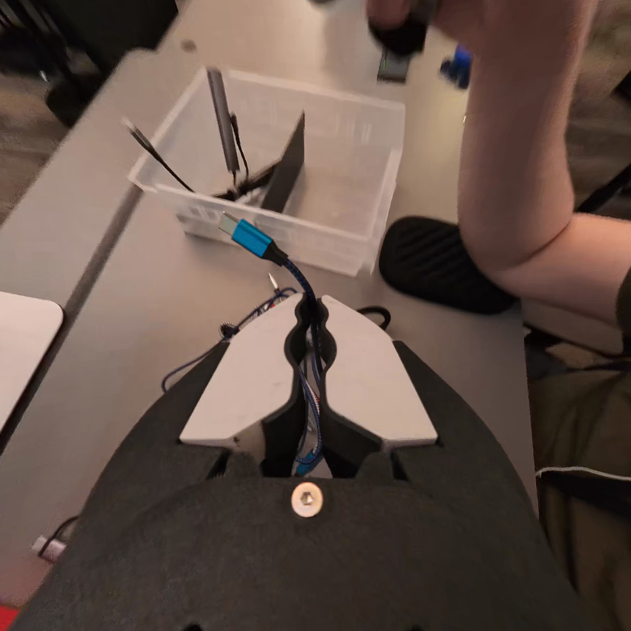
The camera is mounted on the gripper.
### Which one is more distant from the lens: point (37, 147) or the black divider at pixel (287, 167)?
Point (37, 147).

### Say whether the slim grey hub at pixel (222, 119) is located less than 50 cm from the camera that shot this. (yes/no)
Yes.

### distance from camera to point (165, 91)? No need to be exact.
Roughly 50 cm.

### dist the black divider at pixel (287, 167) to the slim grey hub at pixel (222, 119)? No need to be exact.
Roughly 12 cm.

### hey which is further back, point (193, 412) or point (21, 57)
Point (21, 57).

### Which sits further from the lens, point (615, 394) or point (274, 1)?
Point (274, 1).

